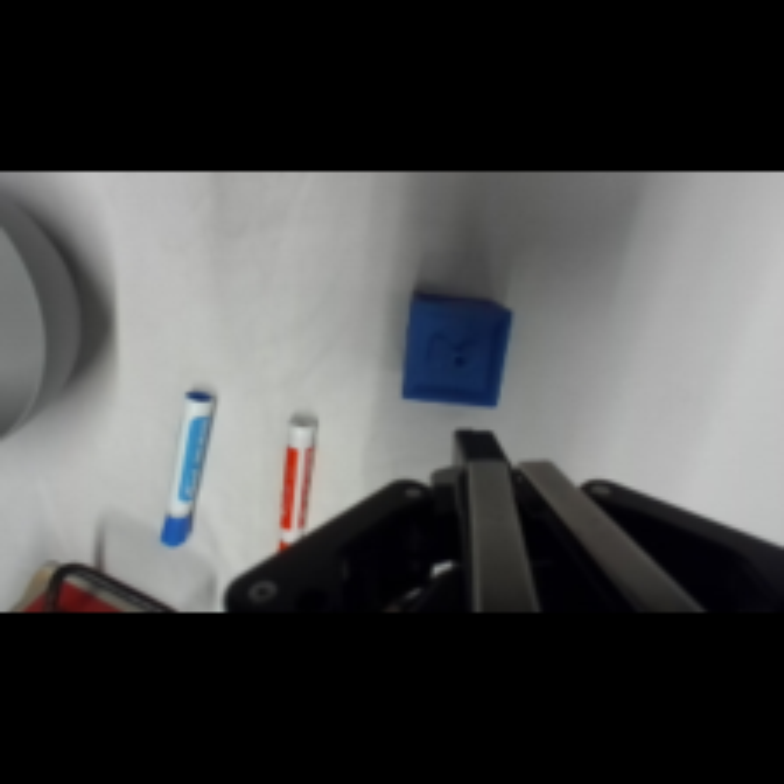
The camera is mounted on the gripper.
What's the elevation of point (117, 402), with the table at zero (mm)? 0 millimetres.
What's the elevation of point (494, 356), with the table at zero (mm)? 51 millimetres.
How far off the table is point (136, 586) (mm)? 0 millimetres.
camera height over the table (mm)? 275 millimetres.
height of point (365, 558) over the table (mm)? 192 millimetres.
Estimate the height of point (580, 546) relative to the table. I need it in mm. 200 millimetres.
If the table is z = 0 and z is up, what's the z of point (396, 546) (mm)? 184 millimetres.
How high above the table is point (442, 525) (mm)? 175 millimetres.
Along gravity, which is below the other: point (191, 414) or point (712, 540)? Point (191, 414).
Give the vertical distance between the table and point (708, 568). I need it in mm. 194 millimetres.
